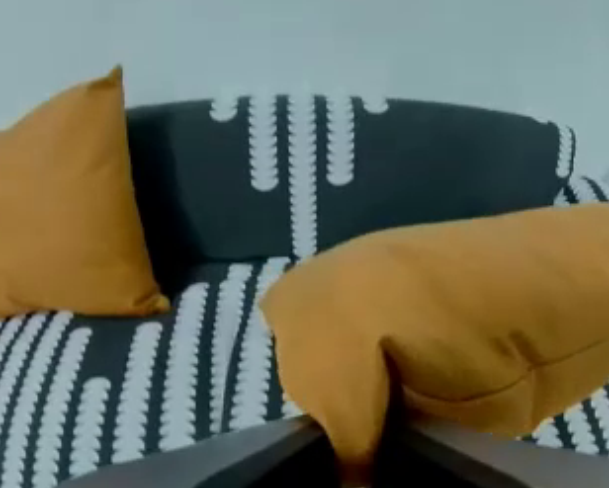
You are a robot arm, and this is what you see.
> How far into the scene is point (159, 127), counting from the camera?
509 mm
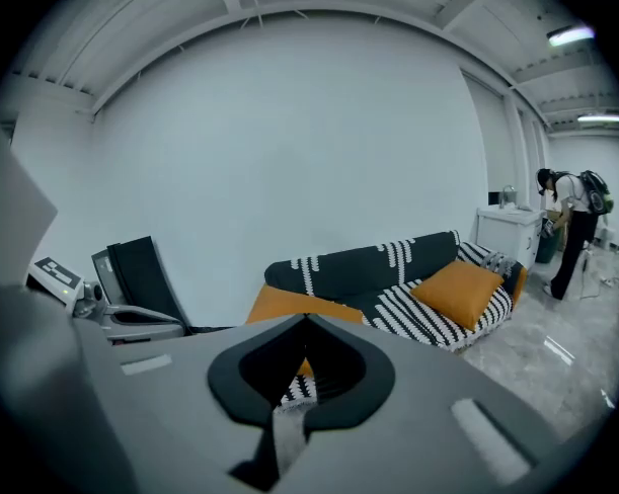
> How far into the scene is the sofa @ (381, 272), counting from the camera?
1000 mm
